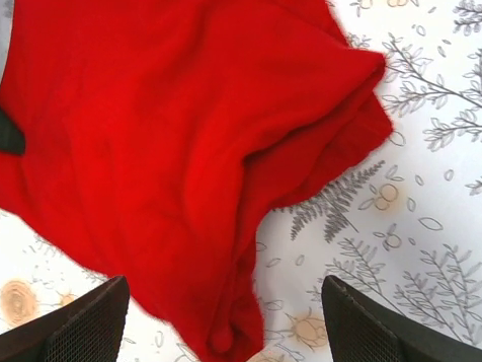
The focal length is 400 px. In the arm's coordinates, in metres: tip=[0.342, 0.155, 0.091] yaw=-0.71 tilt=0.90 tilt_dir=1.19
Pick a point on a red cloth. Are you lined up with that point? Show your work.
Red cloth: pixel (181, 112)
Spot straight below the gripper: (280, 262)
Offset right in the picture ~ -0.046 m
Offset up in the picture ~ 0.081 m
Picture right, in the arm's axes = (cos(yaw), sin(yaw)) = (cos(-0.71), sin(-0.71)) = (0.758, -0.652)
Picture up, in the arm's axes = (-sin(yaw), cos(yaw)) = (0.652, 0.758)
Move = offset right * picture right + offset up * picture up = -0.046 * (0.758, -0.652) + 0.081 * (0.652, 0.758) = (0.018, 0.091) m
Target = tip + move = (0.342, 0.155) + (0.018, 0.091) = (0.360, 0.246) m
Length of the move = sqrt(0.018**2 + 0.091**2) = 0.093 m
Lined up (within 0.02 m)? 0.093 >= 0.02, so no
